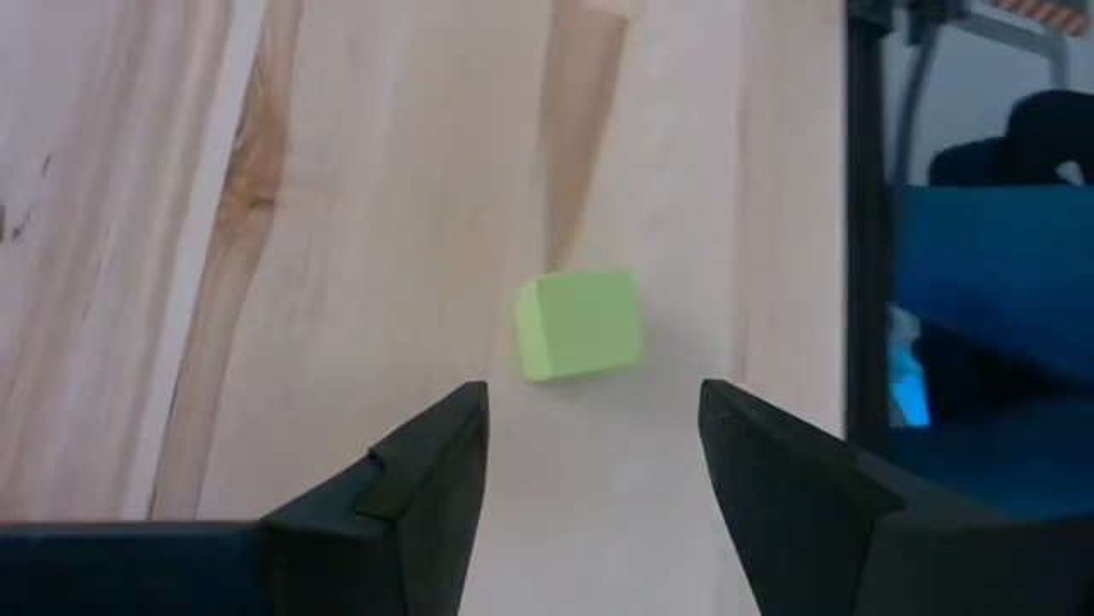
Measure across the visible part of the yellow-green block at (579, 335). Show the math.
True span ≈ 3.0 cm
Edge pixels: (571, 270), (584, 373)
Apparent span = sqrt((584 - 571)^2 + (373 - 270)^2) = 104 px
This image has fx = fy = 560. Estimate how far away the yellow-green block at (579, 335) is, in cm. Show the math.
Depth = focal length * true span / apparent span = 560 * 3.0 / 104 = 16.2 cm
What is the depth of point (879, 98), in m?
0.241
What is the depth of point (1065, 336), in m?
0.544
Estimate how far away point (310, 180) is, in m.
0.175
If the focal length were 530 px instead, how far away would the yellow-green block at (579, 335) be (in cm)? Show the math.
Depth = focal length * true span / apparent span = 530 * 3.0 / 104 = 15.3 cm
